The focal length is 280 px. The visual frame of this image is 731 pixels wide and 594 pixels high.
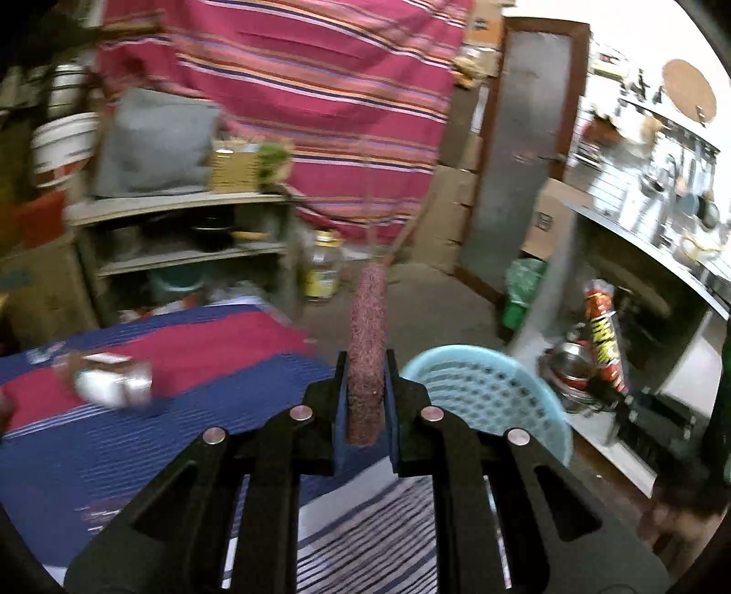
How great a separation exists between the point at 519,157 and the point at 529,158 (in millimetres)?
60

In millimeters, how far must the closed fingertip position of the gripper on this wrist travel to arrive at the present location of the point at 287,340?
248

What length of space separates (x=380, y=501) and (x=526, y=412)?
0.932ft

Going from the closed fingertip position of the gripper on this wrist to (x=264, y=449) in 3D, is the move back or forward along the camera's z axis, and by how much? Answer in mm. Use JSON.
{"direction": "back", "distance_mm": 71}

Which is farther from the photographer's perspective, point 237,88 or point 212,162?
point 237,88

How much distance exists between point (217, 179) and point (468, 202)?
1416 millimetres

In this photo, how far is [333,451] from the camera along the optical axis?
6.5 centimetres

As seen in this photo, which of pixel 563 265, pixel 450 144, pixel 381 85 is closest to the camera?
pixel 563 265

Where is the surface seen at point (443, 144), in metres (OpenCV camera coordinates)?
(0.492, -0.915, 1.544)

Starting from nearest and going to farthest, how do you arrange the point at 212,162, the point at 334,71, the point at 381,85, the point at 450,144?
1. the point at 212,162
2. the point at 334,71
3. the point at 381,85
4. the point at 450,144

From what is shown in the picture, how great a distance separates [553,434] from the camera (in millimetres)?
280

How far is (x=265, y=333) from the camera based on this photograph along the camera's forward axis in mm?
349

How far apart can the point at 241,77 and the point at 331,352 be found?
116.3 centimetres

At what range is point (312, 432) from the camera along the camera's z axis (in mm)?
71

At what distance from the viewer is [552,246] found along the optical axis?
1180 millimetres

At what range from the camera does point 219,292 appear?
966mm

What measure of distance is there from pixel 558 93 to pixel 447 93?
0.67 meters

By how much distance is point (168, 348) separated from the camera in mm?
281

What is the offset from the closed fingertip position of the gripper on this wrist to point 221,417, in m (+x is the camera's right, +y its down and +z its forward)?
(-0.143, 0.091, 0.105)

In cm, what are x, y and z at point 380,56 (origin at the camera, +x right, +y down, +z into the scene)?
(7.8, -114.0, 102.0)

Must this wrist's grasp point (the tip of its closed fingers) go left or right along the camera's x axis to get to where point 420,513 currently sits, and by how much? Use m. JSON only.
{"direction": "right", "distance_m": 0.048}

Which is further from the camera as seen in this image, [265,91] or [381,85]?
[381,85]

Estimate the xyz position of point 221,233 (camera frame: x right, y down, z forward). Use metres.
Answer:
(-0.446, -0.182, 0.790)

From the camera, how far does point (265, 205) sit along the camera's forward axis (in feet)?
2.85

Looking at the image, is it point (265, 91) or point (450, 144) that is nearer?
point (265, 91)

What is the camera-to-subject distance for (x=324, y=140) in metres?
1.18

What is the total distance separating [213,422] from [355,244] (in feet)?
4.43
